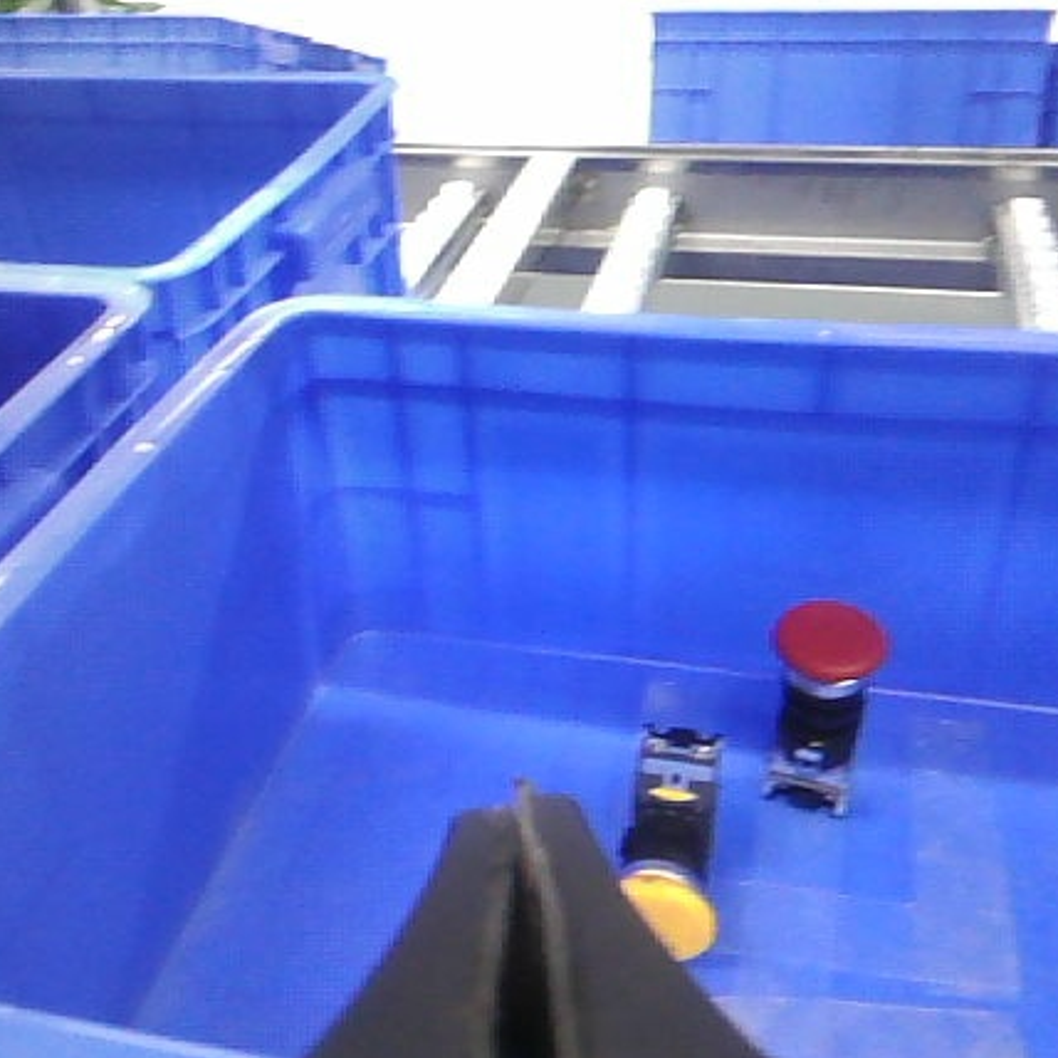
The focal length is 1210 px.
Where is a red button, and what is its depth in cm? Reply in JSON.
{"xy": [831, 648], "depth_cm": 41.7}
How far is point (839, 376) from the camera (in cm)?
42.5
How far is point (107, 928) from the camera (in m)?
0.372
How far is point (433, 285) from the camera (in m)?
0.951
